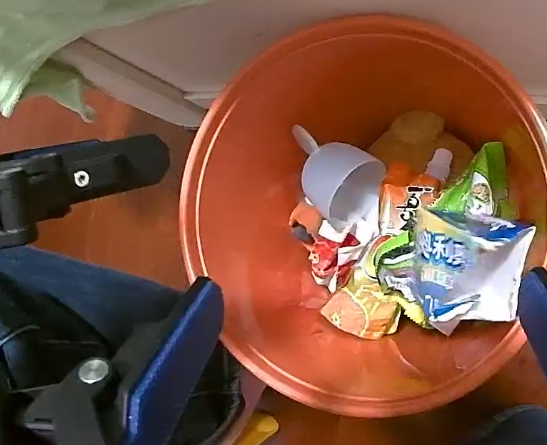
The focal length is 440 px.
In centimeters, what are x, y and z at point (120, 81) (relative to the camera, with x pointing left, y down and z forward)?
(17.7, -14.8, 45.4)

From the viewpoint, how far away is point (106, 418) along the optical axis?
0.075 metres

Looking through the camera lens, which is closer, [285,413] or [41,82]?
[41,82]

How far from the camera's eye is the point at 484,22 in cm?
21.9

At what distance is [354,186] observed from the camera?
338mm

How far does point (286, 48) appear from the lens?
26.5 cm

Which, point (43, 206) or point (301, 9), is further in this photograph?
point (301, 9)

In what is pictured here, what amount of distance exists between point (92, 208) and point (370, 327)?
23.52 inches

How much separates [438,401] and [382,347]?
0.126 metres

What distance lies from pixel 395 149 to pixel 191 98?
0.891ft

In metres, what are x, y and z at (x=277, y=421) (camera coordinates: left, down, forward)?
(0.006, 0.275, 0.567)

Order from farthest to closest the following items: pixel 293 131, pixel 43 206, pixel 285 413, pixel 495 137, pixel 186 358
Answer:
1. pixel 285 413
2. pixel 293 131
3. pixel 495 137
4. pixel 43 206
5. pixel 186 358

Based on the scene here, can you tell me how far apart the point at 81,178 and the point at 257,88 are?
0.182 m

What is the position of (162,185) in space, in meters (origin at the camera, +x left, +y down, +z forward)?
(0.175, -0.054, 0.674)

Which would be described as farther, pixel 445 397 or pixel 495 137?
pixel 495 137

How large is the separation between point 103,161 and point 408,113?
28.9 centimetres

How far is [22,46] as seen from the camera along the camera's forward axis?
1.075 ft

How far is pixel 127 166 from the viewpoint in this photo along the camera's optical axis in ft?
0.492

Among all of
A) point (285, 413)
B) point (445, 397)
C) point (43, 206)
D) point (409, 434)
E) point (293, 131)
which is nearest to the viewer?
point (43, 206)

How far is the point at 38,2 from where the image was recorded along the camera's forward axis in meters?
0.252

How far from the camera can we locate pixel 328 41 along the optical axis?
0.855 feet

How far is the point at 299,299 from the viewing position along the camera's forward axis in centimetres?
36.5

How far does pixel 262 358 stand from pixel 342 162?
15.6 centimetres
